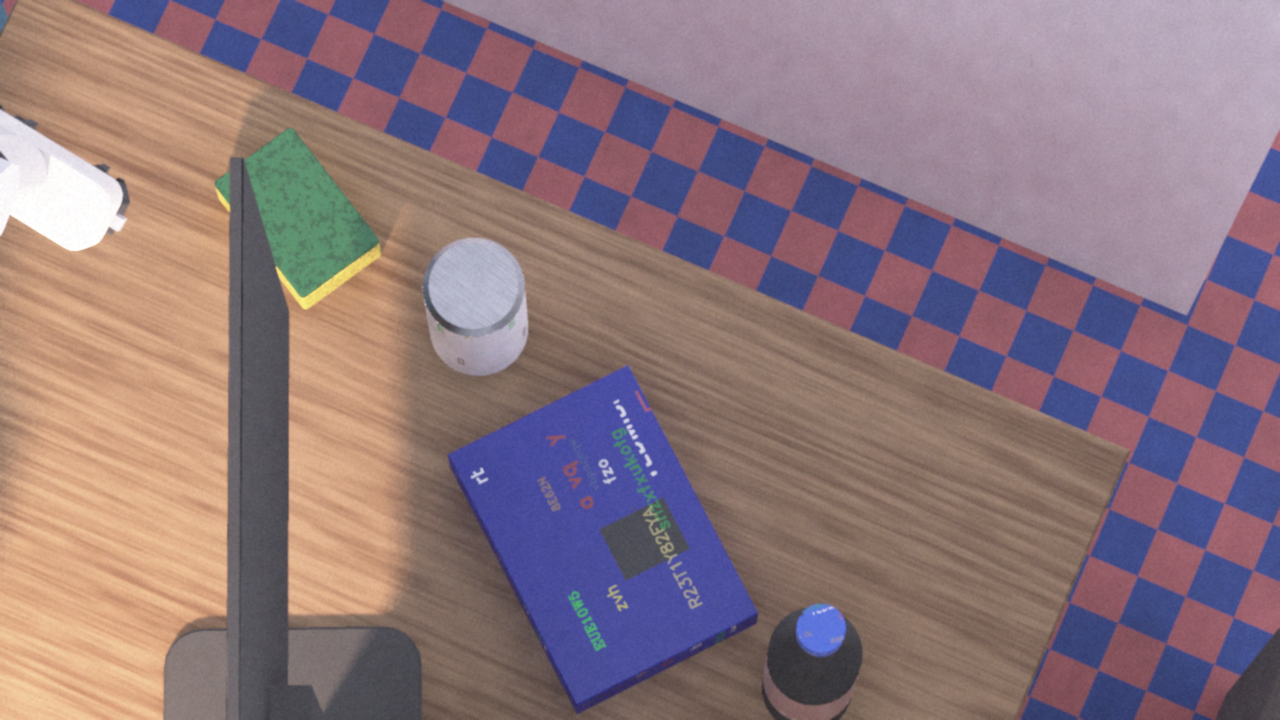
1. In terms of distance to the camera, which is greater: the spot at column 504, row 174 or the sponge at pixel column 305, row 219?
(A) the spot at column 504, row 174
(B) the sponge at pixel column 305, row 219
A
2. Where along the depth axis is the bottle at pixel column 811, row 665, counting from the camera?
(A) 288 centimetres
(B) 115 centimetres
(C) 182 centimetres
A
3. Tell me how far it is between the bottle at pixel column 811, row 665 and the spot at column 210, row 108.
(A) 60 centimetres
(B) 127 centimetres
A
